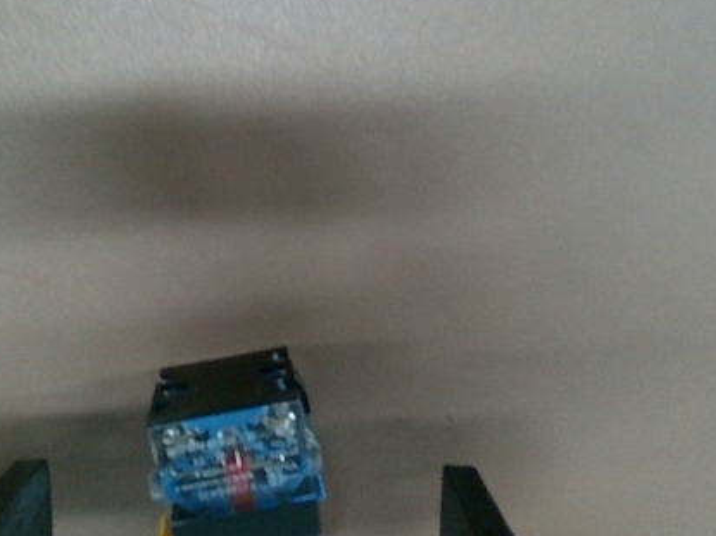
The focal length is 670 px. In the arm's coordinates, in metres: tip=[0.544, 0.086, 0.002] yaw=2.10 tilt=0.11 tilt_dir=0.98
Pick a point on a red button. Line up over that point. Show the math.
Red button: at (240, 486)
Going straight down, the gripper lands at: (251, 481)
Gap right in the image ≈ -0.002 m
Gap up in the image ≈ 0.013 m
Image right, in the arm's axes = (cos(yaw), sin(yaw)) = (cos(2.10), sin(2.10)) = (-0.505, 0.863)
Image up, in the arm's axes = (-sin(yaw), cos(yaw)) = (-0.863, -0.505)
Move = gap right × image right + gap up × image up = -0.002 × (-0.505, 0.863) + 0.013 × (-0.863, -0.505) = (-0.010, -0.008) m
Goal = tip + move = (0.544, 0.086) + (-0.010, -0.008) = (0.534, 0.078) m
Length of the move = √((-0.010)² + (-0.008)²) = 0.013 m
Lined up before the move (within 0.02 m)? 0.013 < 0.02, so yes
